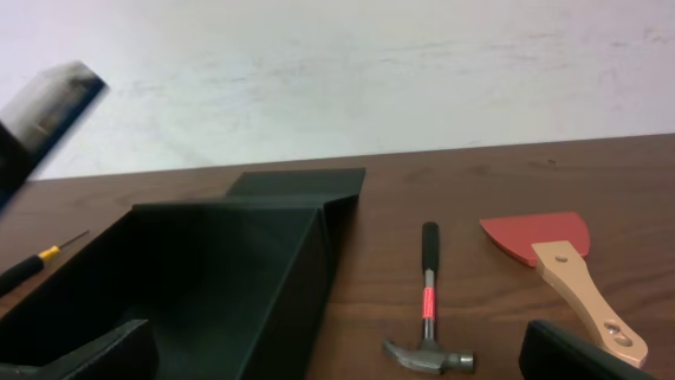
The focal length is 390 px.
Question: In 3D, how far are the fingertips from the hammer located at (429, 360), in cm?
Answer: 19.8 cm, roughly.

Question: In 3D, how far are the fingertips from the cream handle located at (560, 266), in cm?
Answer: 29.6 cm, roughly.

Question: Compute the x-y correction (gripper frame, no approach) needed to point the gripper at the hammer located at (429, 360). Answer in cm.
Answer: The alignment correction needed for the hammer located at (429, 360) in the tool frame is 6.5 cm to the right and 13.5 cm down.

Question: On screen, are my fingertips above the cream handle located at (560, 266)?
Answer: No.

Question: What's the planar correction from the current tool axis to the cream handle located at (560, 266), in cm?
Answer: It's 18.9 cm to the right and 10.5 cm down.

